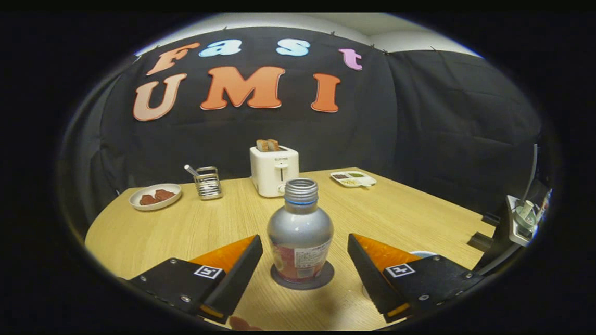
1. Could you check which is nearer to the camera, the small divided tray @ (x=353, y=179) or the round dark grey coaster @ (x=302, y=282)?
The round dark grey coaster
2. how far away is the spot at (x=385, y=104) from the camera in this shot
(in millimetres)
779 millimetres
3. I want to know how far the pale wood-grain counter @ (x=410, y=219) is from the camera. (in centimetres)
32.0 centimetres
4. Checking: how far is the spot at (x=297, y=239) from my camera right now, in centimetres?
13.3 centimetres
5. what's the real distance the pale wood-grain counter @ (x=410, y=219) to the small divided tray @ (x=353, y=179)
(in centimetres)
26.1 centimetres
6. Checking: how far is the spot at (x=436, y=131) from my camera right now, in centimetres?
61.5 centimetres
